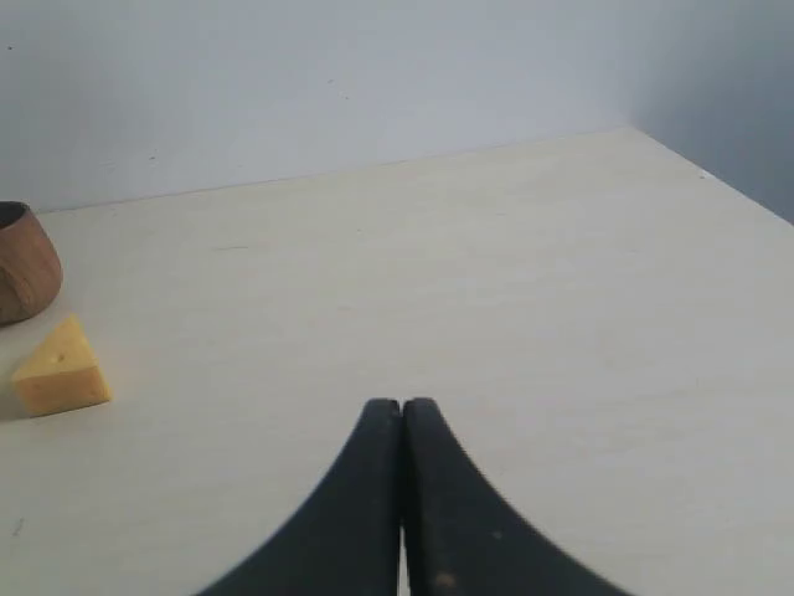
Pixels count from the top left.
- Determine the left-right offset of the cheese wedge from the fingertips.
- 20.2 cm left
- how far do I still have to push forward to be even with the cheese wedge
- Approx. 23.2 cm
